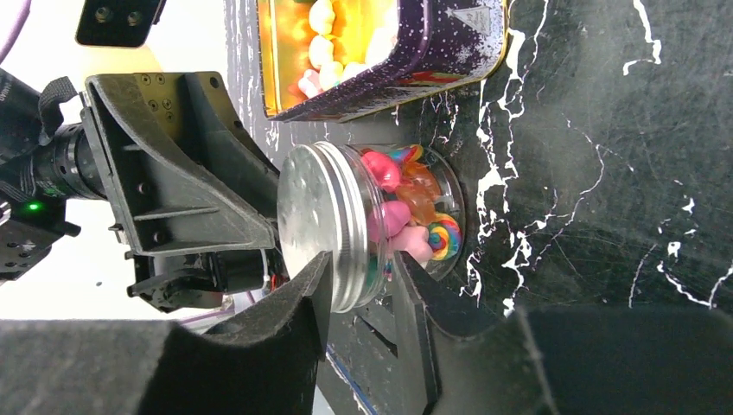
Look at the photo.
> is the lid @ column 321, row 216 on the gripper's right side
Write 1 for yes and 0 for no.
0
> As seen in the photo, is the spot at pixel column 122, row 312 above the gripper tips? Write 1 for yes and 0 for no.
0
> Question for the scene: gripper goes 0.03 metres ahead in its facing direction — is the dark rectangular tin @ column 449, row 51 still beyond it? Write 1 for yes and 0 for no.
1
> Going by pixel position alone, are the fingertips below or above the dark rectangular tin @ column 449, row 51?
below
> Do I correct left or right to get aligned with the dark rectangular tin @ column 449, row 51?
right
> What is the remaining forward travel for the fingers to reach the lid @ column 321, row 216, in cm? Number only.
2.4
